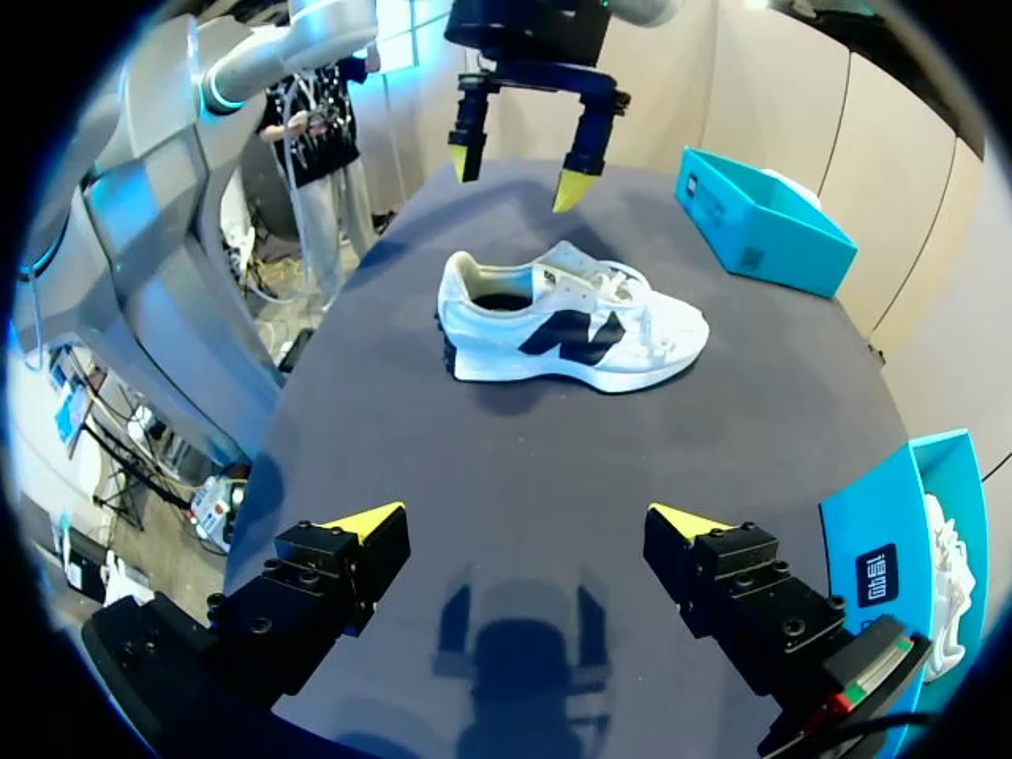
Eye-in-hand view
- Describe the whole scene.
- A white sneaker lies on a dark table between robot grippers with yellow tips. Blue boxes sit along the right side, and a pale robot arm is at the upper left. A person stands in the background on the left, near cables and equipment on the floor.
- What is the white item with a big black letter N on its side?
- A sneaker
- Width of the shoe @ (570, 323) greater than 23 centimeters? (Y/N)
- N.
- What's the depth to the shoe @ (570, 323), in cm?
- 29.2 centimeters.
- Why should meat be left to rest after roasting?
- Resting helps the meat hold on to its juices when it is sliced.
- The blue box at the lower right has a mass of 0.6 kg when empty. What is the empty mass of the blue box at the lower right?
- The blue box has an empty mass of 0.6 kg.
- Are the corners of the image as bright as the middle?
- No, the corners are dark while the middle is brightly lit.
